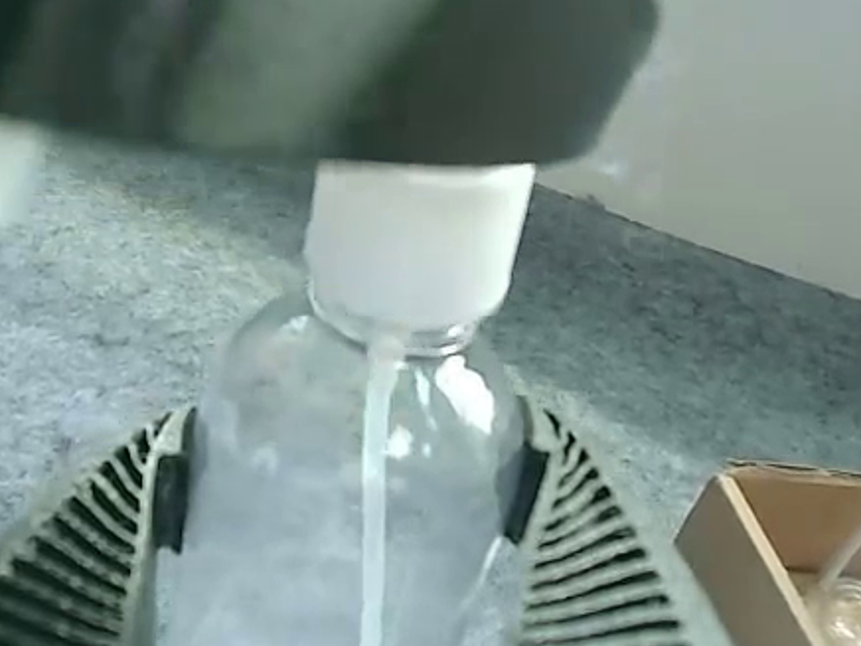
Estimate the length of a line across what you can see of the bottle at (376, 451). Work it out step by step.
Real size ≈ 4.2 cm
Endpoints: (196, 420), (519, 476)
Size in the image = √((519 - 196)² + (476 - 420)²) = 328 px
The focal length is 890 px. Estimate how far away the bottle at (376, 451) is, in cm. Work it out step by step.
Depth = focal length × real size / size in the image = 890 × 4.2 / 328 = 11.4 cm
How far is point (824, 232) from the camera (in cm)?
43.1
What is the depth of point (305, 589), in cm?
11.4
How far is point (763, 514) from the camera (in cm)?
26.7
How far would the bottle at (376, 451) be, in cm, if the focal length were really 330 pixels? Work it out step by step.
Depth = focal length × real size / size in the image = 330 × 4.2 / 328 = 4.2 cm
